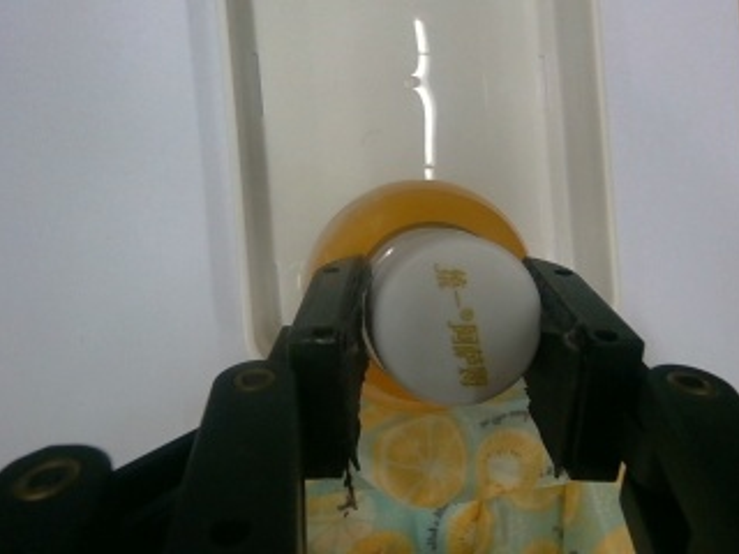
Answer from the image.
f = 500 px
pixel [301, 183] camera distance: 28.1 centimeters.
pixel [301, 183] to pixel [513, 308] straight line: 21.1 centimeters.
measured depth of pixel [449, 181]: 29.6 centimeters.
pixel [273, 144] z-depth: 27.8 centimeters.
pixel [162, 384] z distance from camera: 27.1 centimeters.
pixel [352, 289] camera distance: 9.3 centimeters.
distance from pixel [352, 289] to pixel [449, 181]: 21.8 centimeters.
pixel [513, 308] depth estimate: 8.9 centimeters.
